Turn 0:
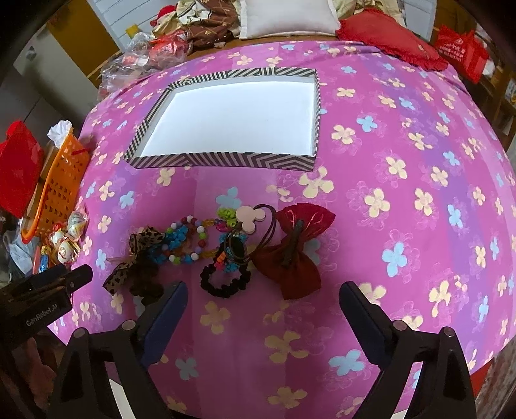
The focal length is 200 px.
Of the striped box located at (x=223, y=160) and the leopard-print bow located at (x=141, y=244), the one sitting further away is the striped box.
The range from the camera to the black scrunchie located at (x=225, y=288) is 0.217 m.
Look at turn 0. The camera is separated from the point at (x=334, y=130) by 0.268 m.
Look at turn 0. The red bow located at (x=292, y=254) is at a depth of 0.210 m.
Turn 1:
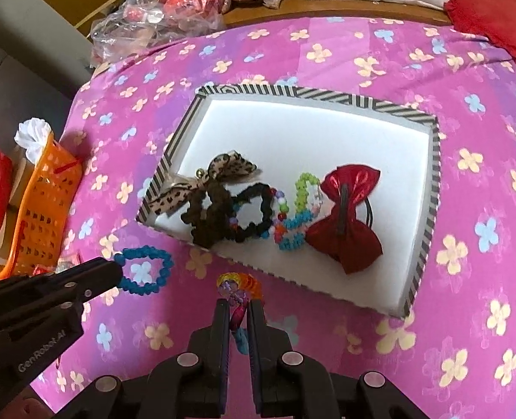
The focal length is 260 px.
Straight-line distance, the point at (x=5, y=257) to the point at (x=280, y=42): 0.637 m.
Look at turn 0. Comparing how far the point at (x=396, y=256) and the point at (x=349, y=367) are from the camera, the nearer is the point at (x=349, y=367).
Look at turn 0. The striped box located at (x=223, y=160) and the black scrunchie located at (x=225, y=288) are 0.167 m apart.
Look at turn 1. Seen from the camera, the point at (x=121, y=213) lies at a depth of 0.382 m.
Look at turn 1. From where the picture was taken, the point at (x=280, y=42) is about 0.419 m away.
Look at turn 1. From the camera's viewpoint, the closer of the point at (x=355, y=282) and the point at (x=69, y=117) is the point at (x=355, y=282).
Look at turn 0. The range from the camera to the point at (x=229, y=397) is 0.184 m.
